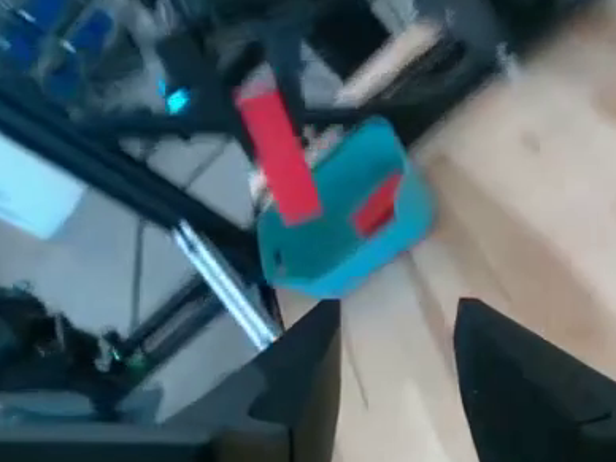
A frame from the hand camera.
> The point at column 8, row 264 or the point at column 465, row 119: which one is farther away from the camera?
The point at column 8, row 264.
> The point at column 180, row 197 or the point at column 189, row 326: which one is farther away from the camera?
The point at column 189, row 326.
> The point at column 489, row 373 or the point at column 215, row 5: which one is farther away from the camera?
The point at column 215, row 5.
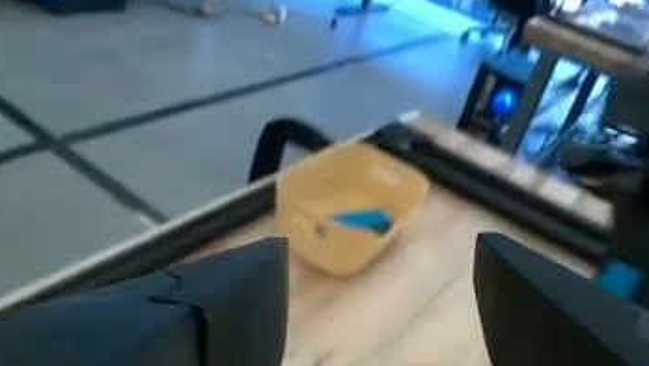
> The point at column 120, row 155 or the point at column 331, row 286: which one is farther away from the camera?
The point at column 120, row 155.
> The point at column 228, row 49 or the point at column 185, row 258: which one is farther away from the camera?
The point at column 228, row 49.
> The point at column 133, row 12 or the point at column 291, row 204: which one is farther away from the camera?
The point at column 133, row 12.
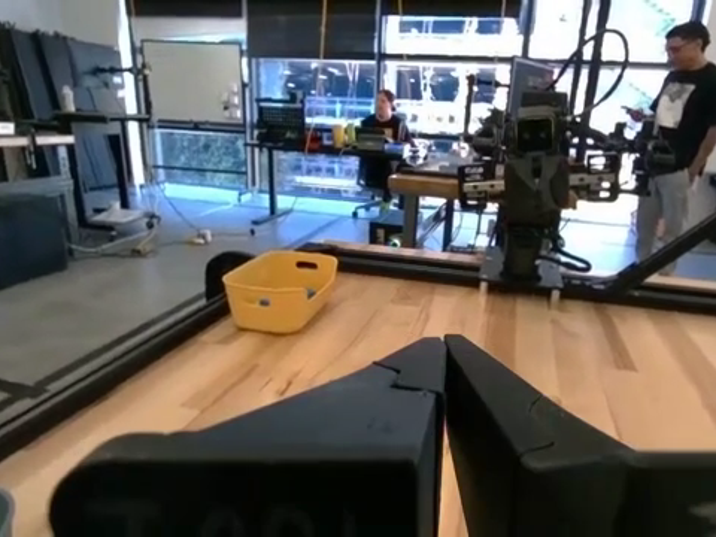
> The point at column 582, row 167 or the point at column 296, row 230: which one is farther away from the camera?
The point at column 296, row 230.
> The point at column 324, row 88 or the point at column 2, row 264: which one is farther away from the camera?
The point at column 324, row 88.
> The point at column 94, row 88 or the point at column 155, row 494: which one is farther away from the camera?
The point at column 94, row 88.
